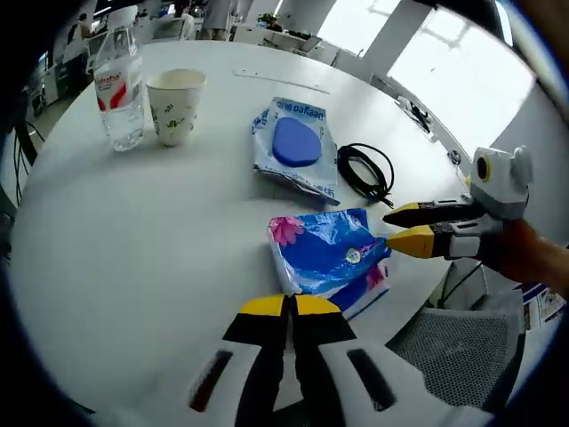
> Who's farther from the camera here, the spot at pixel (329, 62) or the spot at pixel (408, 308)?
the spot at pixel (329, 62)
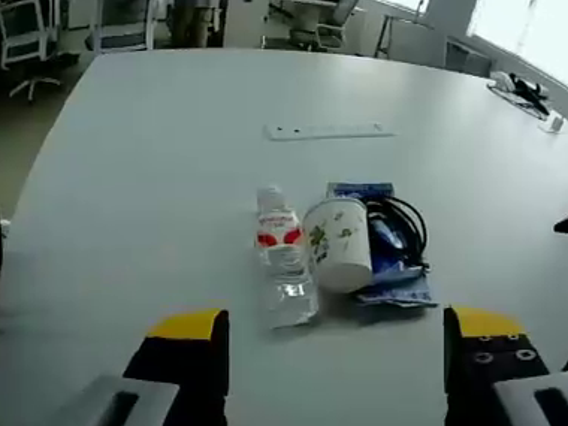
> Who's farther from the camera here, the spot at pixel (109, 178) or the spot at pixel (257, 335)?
the spot at pixel (109, 178)
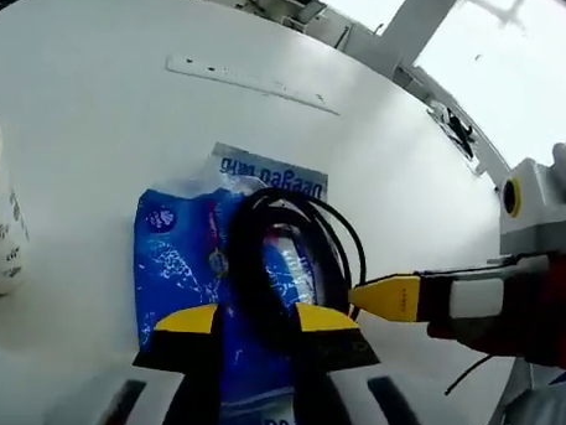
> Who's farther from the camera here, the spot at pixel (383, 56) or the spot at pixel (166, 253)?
the spot at pixel (383, 56)
